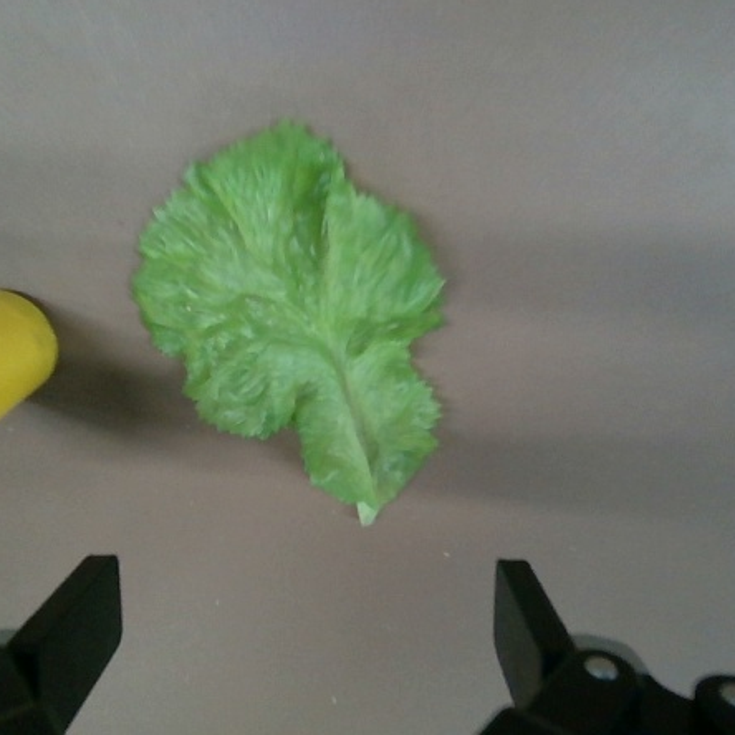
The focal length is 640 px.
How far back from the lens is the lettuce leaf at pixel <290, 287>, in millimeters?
252
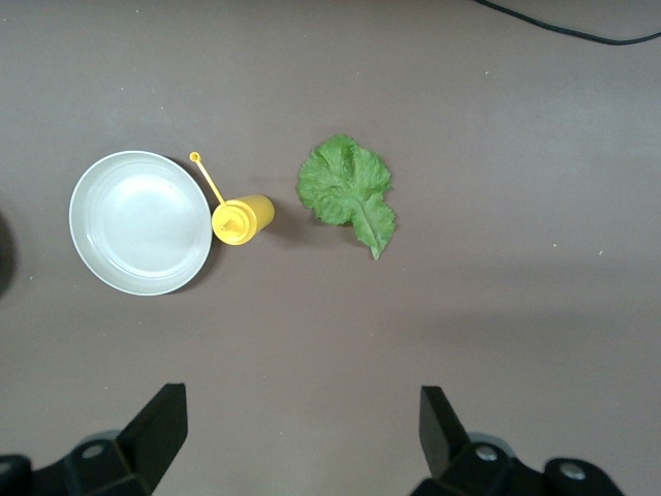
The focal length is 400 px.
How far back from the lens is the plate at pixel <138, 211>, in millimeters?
553
